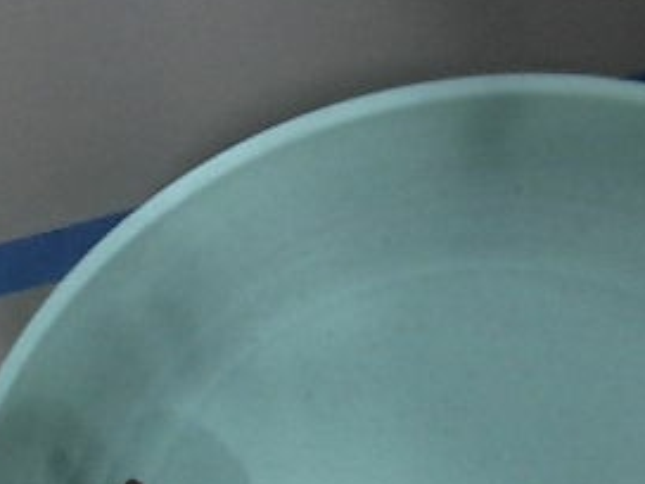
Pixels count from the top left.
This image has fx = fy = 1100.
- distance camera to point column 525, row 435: 20.2 centimeters
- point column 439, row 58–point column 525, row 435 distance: 7.0 centimeters
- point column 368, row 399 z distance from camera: 20.3 centimeters
